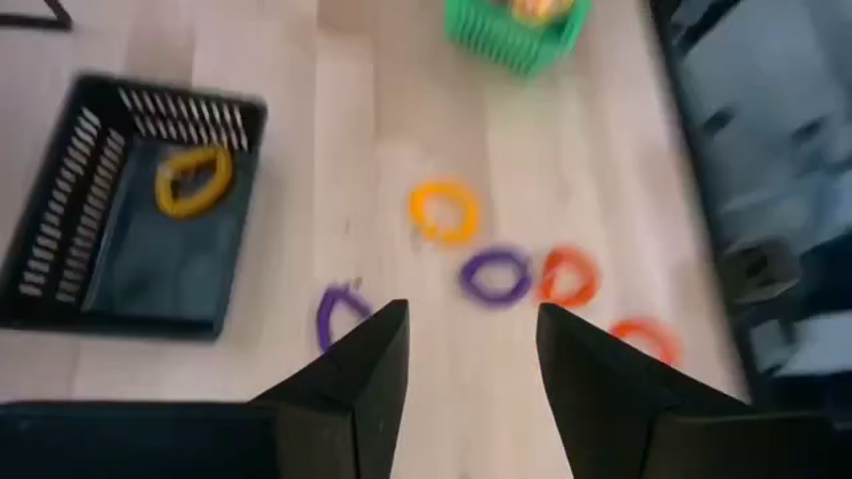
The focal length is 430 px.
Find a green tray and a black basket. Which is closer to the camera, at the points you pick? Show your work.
Green tray: pixel (525, 47), depth ≈ 36.0 cm
Black basket: pixel (116, 270), depth ≈ 27.8 cm
Comparison: 27.8 < 36.0
Closer: black basket
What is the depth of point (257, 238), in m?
0.307
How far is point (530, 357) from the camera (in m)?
0.318
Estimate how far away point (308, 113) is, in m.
0.346
